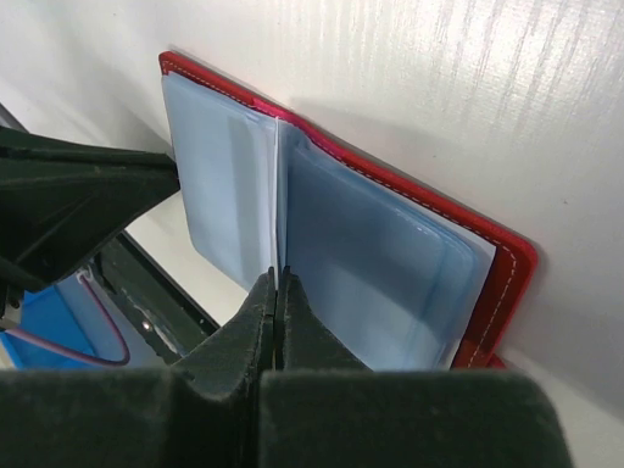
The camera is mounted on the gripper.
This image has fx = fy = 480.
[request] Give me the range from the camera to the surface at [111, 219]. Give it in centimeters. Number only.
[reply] 22.7
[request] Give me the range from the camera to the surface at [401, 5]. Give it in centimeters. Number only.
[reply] 10.7
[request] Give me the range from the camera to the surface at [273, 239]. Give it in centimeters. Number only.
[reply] 17.1
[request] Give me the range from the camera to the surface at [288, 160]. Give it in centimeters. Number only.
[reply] 15.1
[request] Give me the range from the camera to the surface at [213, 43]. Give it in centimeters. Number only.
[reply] 16.6
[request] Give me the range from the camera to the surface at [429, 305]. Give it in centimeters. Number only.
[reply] 13.3
